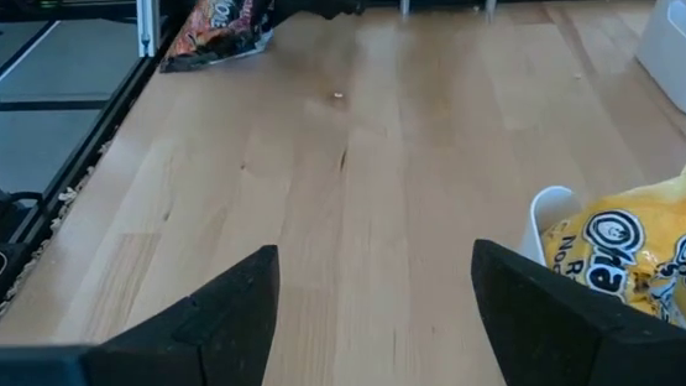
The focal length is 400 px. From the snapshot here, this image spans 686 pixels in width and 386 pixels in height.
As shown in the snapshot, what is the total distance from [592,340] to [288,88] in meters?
0.395

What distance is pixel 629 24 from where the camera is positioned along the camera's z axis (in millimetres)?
463

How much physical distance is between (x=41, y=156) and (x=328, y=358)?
356 millimetres

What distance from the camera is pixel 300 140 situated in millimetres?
370

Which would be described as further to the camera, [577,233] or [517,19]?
[517,19]

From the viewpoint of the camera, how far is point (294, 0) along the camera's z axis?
0.417 m

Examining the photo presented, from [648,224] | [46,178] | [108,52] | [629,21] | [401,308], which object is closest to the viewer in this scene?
[648,224]

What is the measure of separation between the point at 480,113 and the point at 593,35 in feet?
0.641

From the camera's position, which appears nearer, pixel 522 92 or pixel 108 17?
pixel 522 92

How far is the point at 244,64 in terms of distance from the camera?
461 mm

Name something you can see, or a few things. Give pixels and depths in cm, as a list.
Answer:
- yellow packet (637, 245): 16.7 cm

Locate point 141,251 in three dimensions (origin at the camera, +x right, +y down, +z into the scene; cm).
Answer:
(-15.2, 4.4, 29.9)

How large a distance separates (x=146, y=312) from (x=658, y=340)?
10.98 inches

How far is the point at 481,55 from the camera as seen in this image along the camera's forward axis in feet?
1.454

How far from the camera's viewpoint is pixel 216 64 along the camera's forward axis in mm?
465

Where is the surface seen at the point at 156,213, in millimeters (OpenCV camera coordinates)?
(-151, 17, 322)

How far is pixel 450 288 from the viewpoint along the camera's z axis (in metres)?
0.266

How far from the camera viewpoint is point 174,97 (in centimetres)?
42.9
